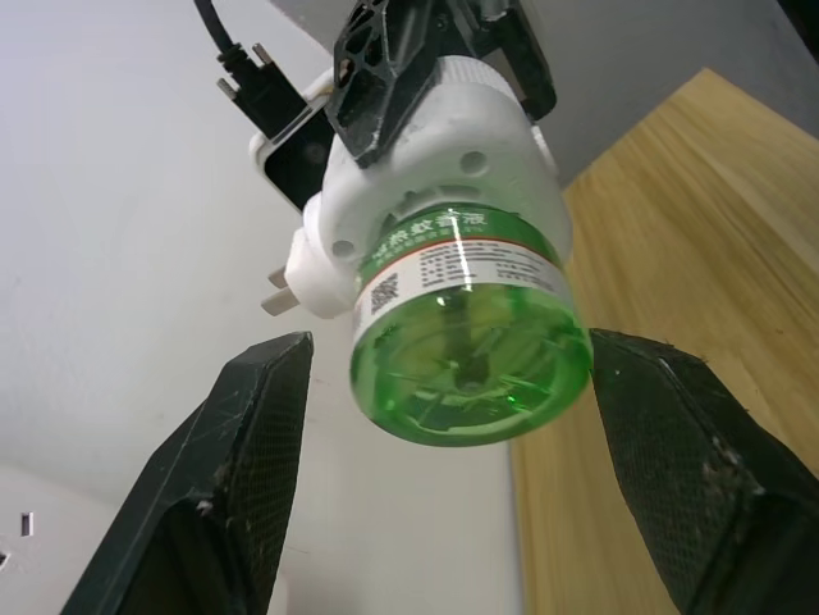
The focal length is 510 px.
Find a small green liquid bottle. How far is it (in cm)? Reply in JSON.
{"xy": [474, 349], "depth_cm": 8.6}
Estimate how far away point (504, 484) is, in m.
0.393
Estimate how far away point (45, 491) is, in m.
0.203
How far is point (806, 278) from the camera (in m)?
0.297
